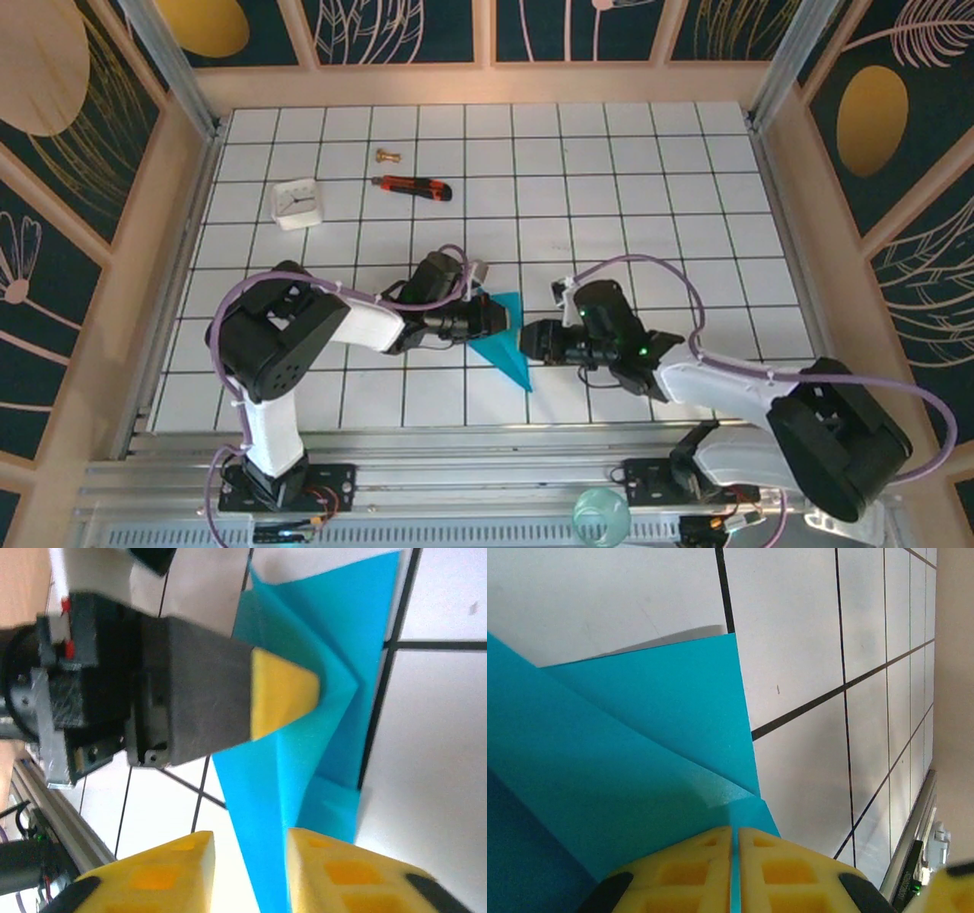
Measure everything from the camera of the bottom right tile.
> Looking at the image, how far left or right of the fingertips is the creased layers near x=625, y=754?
Left by 1.0 inches
